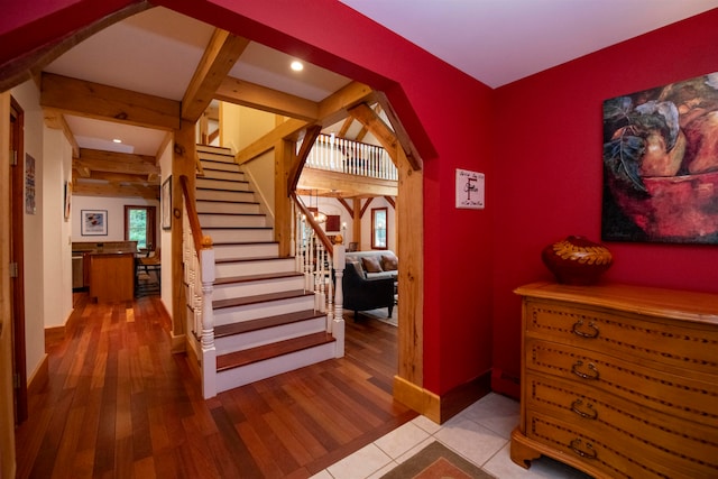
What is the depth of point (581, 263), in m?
1.68
